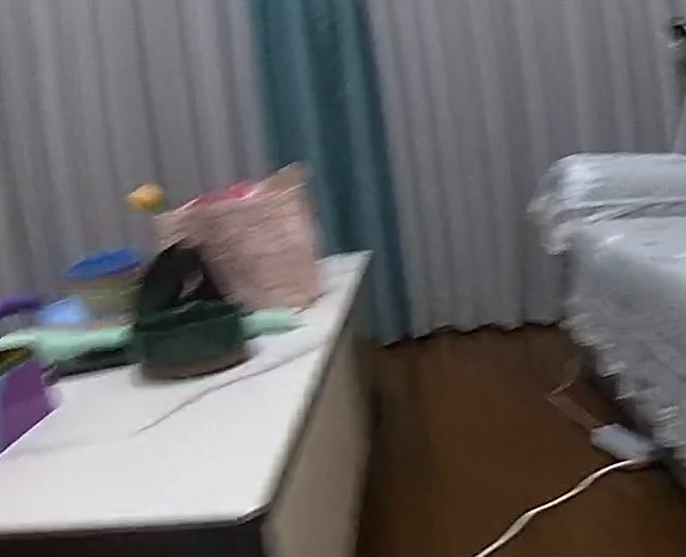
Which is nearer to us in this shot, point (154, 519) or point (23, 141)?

It's point (154, 519).

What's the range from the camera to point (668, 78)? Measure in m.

2.032 m from the camera.

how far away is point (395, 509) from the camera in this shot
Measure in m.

Its depth is about 1.125 m.

